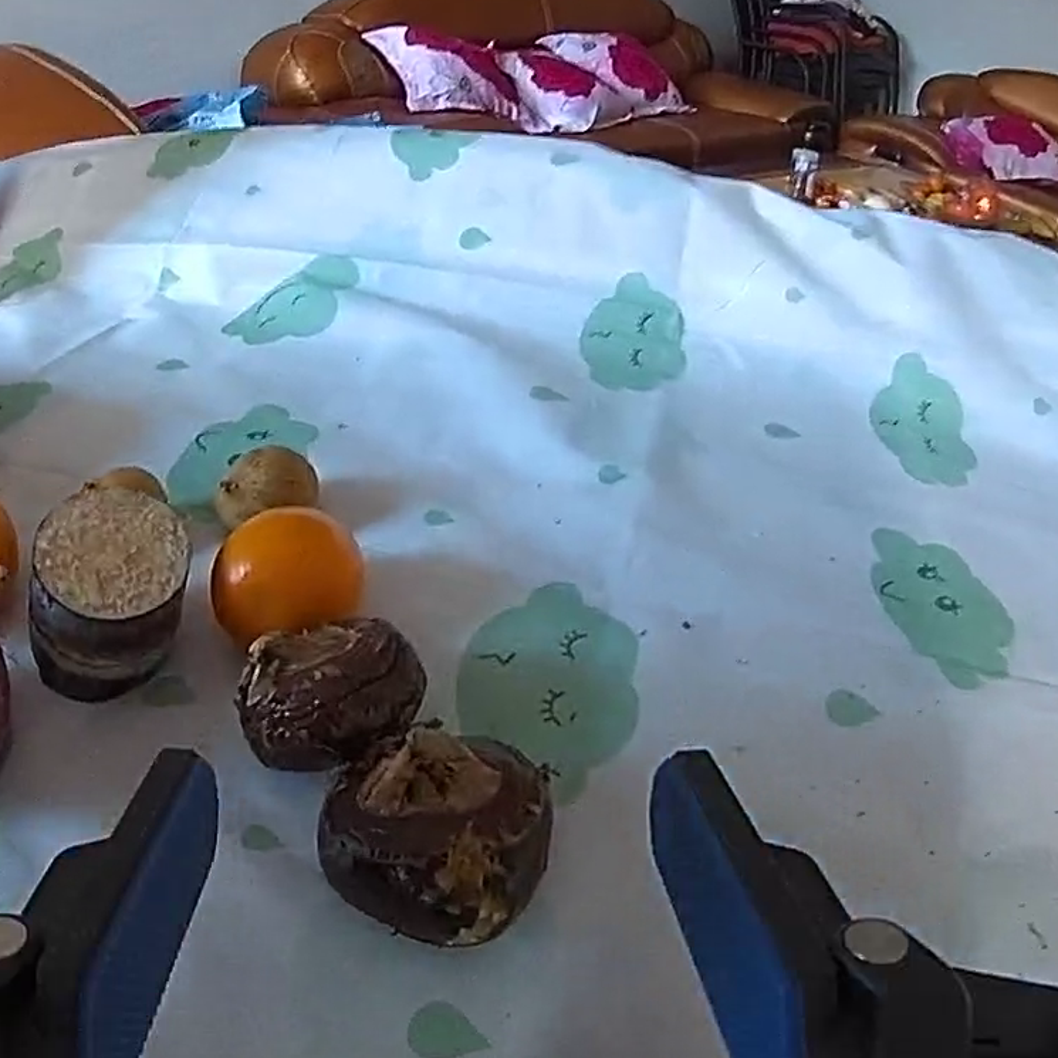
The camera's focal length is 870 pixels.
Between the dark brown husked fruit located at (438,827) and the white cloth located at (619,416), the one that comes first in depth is the dark brown husked fruit.
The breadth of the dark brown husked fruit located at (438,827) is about 40 mm.
